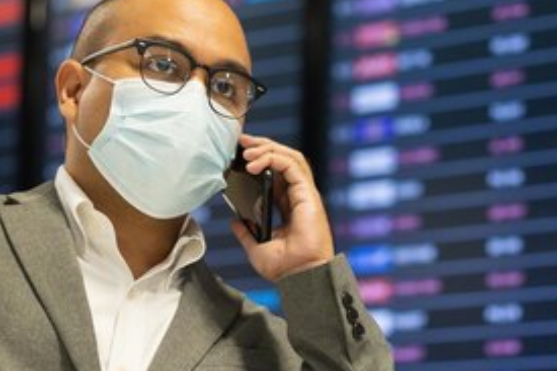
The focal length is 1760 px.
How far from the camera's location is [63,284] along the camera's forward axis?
2.34 m

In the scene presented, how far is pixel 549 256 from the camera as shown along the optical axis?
390 centimetres

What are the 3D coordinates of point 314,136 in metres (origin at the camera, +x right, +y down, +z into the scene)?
(0.09, -0.12, 4.30)

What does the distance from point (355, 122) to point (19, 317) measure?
204 cm

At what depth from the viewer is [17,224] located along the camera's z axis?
2409 mm

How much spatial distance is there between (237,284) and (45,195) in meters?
1.84

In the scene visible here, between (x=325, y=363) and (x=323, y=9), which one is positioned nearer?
(x=325, y=363)

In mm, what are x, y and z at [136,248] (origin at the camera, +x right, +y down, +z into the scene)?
(-201, 89, 2495)

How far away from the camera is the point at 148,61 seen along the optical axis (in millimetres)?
2501

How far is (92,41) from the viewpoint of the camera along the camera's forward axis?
8.51 feet

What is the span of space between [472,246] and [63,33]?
1.41 m

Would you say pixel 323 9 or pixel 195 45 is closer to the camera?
pixel 195 45

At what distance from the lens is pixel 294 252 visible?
2.43 m

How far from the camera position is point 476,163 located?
13.3 ft

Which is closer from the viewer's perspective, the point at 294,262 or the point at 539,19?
the point at 294,262

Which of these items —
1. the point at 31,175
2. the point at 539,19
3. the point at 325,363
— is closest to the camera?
the point at 325,363

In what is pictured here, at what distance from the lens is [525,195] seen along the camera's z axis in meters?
3.95

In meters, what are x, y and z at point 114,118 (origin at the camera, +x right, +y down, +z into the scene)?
(-0.23, -0.09, 2.48)

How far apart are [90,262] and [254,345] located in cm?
26

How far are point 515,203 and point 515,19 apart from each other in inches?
17.2

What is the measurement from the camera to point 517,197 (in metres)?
3.96

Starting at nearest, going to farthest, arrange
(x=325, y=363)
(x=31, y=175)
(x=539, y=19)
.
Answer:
(x=325, y=363)
(x=539, y=19)
(x=31, y=175)

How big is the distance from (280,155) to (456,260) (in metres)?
1.52
